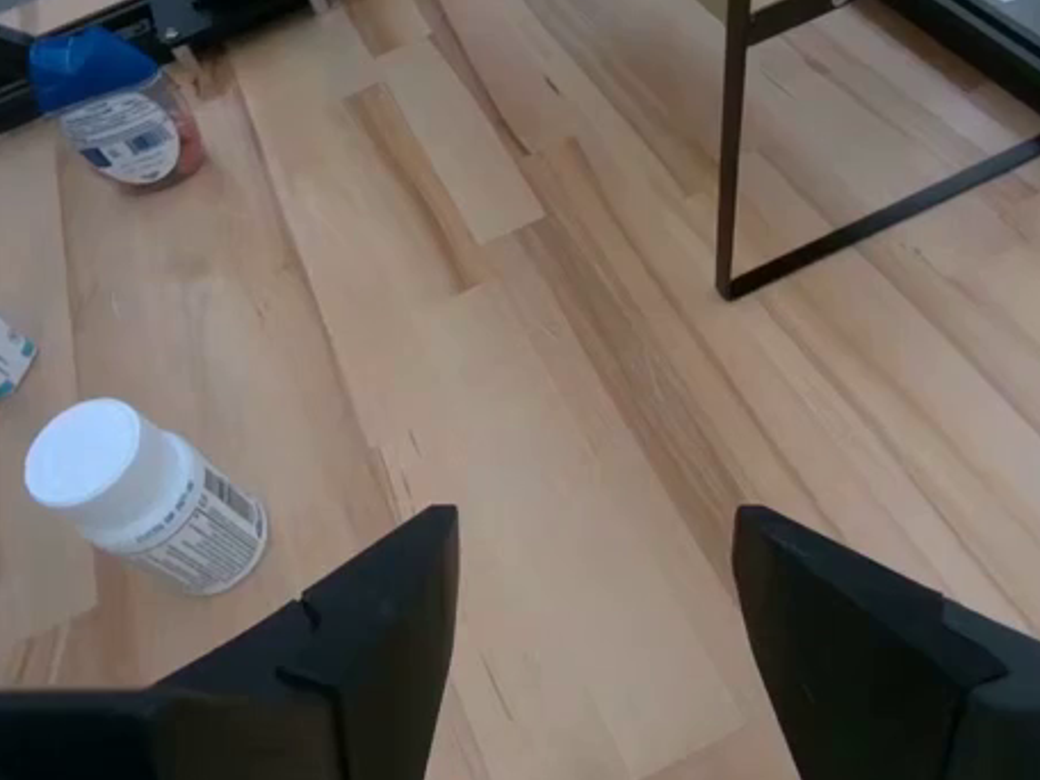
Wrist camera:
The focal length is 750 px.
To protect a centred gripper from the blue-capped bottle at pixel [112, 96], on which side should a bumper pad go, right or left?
left
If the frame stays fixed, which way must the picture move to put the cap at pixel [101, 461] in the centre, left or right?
right
